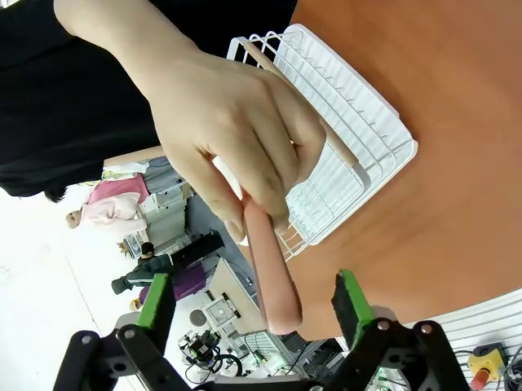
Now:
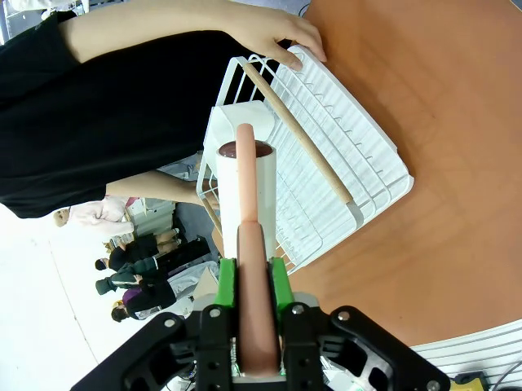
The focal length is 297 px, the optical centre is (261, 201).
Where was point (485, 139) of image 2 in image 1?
[483, 97]
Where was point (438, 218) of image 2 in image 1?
[445, 181]
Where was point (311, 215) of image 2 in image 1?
[320, 190]
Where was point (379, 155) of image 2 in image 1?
[383, 123]
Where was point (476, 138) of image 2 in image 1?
[475, 96]
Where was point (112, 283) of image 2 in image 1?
[127, 282]
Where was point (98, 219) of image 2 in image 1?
[110, 218]
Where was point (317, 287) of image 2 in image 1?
[331, 265]
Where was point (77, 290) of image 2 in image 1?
[93, 291]
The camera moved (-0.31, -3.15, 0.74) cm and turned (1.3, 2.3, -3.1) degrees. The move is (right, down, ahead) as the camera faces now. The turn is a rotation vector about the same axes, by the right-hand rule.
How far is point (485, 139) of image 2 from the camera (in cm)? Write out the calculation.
Match in image 1: (483, 97)
Lens distortion: too large to triangulate
Depth by eye ≈ 27.9 cm
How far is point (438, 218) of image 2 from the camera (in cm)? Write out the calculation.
Match in image 1: (445, 181)
Lens distortion: too large to triangulate
Depth by eye ≈ 37.7 cm
